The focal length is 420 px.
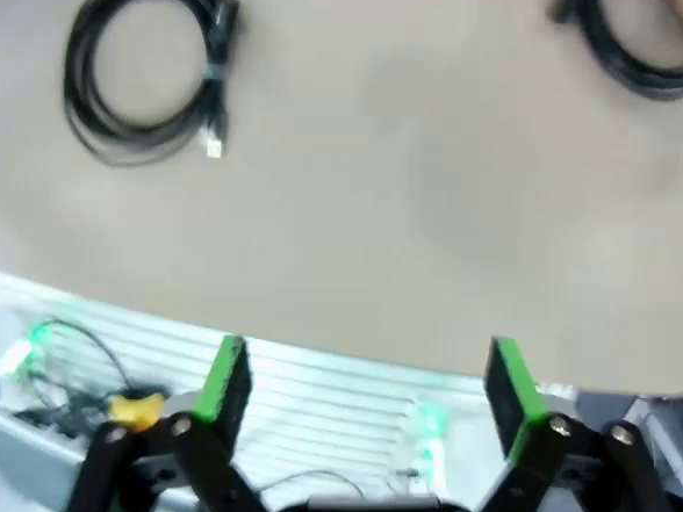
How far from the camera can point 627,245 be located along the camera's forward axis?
0.984 feet

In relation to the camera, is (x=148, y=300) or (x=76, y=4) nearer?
(x=76, y=4)

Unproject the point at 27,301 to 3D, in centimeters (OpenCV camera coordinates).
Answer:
(-52.7, 6.9, 56.1)

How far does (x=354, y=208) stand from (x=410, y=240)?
49 mm

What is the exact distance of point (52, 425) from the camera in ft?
2.153

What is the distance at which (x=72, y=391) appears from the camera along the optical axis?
59.8 centimetres

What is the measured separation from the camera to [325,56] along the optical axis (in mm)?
268

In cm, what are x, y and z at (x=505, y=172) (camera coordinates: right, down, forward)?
(12.0, -6.2, 28.9)

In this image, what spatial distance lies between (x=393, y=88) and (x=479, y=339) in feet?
0.715

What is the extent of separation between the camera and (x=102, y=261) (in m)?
0.348

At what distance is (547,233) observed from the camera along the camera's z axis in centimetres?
30.4

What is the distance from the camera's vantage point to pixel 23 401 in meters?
0.557

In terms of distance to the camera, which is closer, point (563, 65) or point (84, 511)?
point (84, 511)

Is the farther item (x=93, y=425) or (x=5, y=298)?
(x=93, y=425)

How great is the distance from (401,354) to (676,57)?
35.5cm

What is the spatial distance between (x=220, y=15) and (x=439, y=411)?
0.537m

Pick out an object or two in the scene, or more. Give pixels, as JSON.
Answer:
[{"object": "cable coil", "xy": [635, 51]}]

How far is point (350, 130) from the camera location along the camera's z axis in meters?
0.288
